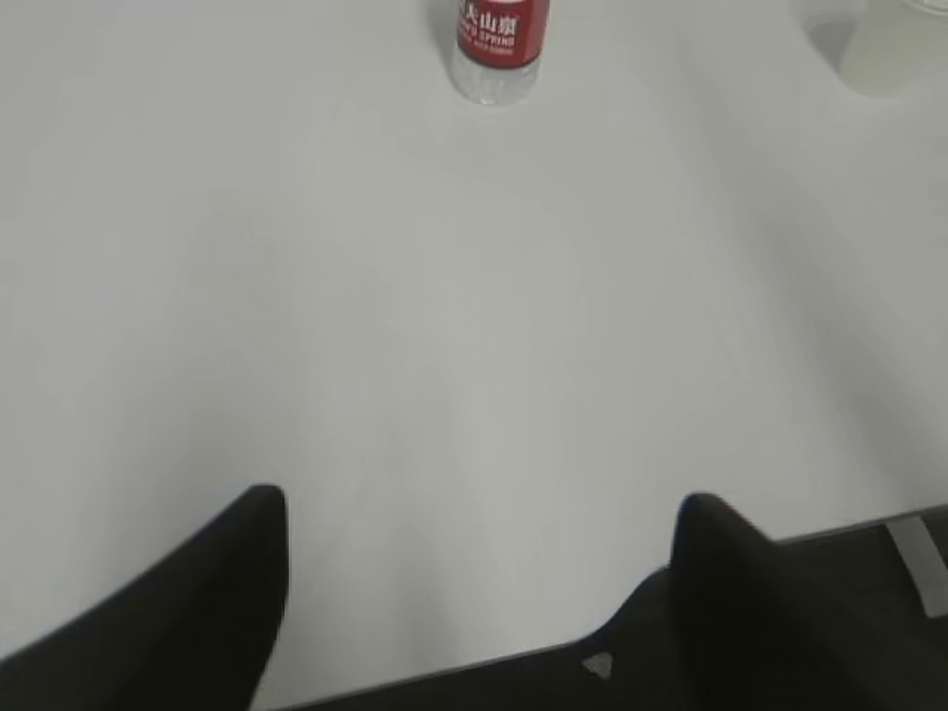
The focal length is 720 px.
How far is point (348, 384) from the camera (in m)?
0.36
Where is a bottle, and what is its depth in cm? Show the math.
Pixel: (495, 65)
Edges: (457, 44), (539, 55)
Size in pixels = sqrt((539 - 457)^2 + (55 - 44)^2) = 83 px
True size ≈ 5.2 cm
Distance = focal length * true size / size in pixels = 720 * 5.2 / 83 = 45.1 cm
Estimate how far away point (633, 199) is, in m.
0.45
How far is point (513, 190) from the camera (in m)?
0.45
